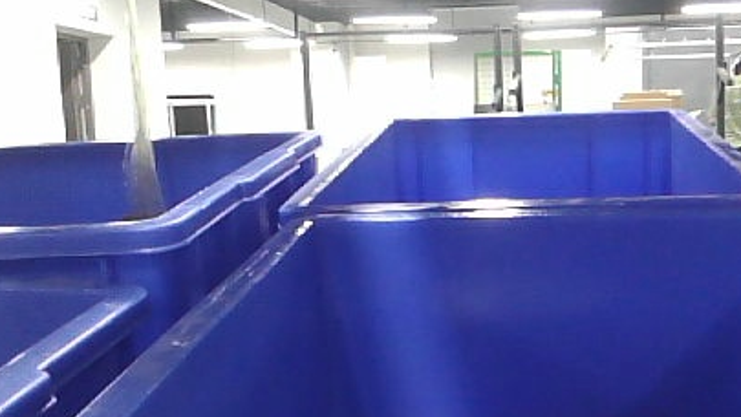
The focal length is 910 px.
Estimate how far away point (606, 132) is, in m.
1.036
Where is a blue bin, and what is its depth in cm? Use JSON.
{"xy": [553, 156], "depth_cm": 104.0}
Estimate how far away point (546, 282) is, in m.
0.578
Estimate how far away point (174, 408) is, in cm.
35.0
